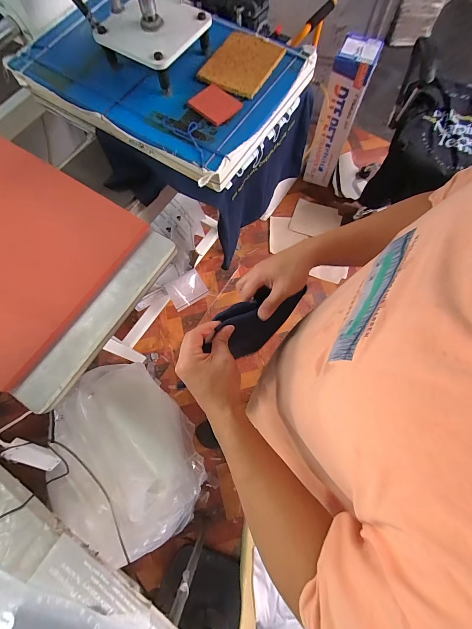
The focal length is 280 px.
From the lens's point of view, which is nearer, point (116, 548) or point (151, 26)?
point (151, 26)

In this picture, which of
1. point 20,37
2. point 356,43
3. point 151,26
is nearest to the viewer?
point 151,26

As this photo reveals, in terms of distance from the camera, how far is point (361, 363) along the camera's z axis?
0.702 ft

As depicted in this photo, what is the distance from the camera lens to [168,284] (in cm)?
120.7

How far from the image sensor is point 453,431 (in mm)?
145

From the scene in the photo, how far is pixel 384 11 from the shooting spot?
4.113 ft

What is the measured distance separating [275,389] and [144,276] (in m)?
0.338

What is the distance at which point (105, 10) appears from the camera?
0.754 meters

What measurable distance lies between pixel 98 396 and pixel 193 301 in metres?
0.533

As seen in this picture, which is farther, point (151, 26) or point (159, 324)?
point (159, 324)

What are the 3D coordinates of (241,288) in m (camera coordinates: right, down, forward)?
(0.008, -0.044, 0.482)

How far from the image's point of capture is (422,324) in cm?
18.5

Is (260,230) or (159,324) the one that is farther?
(260,230)

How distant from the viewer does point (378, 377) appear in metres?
0.193

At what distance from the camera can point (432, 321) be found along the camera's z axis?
0.593 feet

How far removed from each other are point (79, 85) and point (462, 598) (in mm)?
975

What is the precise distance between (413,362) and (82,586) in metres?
0.698

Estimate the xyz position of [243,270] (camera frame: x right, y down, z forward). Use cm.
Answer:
(4.0, -24.5, 157.2)

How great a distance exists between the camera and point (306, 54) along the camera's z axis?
0.684m

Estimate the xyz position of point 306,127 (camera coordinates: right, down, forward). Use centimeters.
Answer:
(21.2, -56.0, 84.6)

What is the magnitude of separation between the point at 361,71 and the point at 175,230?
39.88 inches

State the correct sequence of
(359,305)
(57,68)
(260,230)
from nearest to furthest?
(359,305) < (57,68) < (260,230)

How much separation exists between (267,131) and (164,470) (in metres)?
1.109
